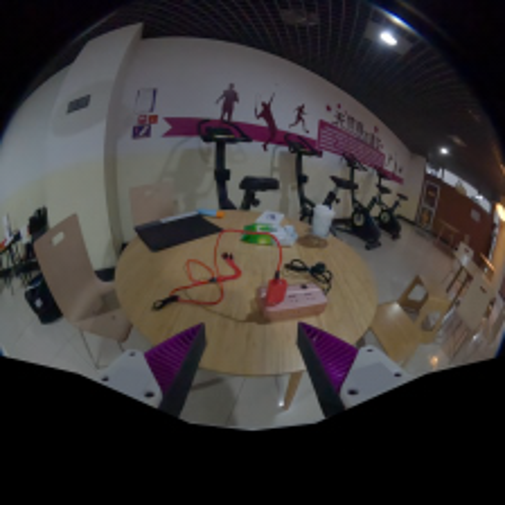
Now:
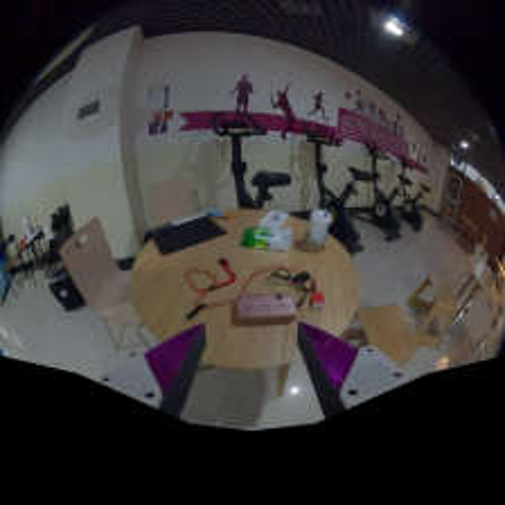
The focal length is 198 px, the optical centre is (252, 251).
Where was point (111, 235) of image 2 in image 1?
[88, 243]
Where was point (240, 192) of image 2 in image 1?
[222, 200]
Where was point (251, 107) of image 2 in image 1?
[235, 116]
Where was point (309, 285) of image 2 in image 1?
[328, 275]
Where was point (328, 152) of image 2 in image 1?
[307, 163]
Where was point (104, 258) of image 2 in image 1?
[81, 262]
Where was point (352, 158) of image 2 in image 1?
[330, 170]
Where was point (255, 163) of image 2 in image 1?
[238, 172]
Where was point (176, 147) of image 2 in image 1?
[158, 153]
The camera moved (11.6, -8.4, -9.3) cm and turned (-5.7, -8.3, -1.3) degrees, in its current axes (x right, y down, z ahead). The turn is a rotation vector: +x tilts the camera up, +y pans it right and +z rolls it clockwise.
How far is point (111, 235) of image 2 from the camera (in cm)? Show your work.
In image 1: (88, 243)
Lens distortion: too large to triangulate
Estimated depth ≈ 157.1 cm
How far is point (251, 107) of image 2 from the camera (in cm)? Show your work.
In image 1: (235, 116)
Lens distortion: too large to triangulate
Estimated depth ≈ 182.4 cm
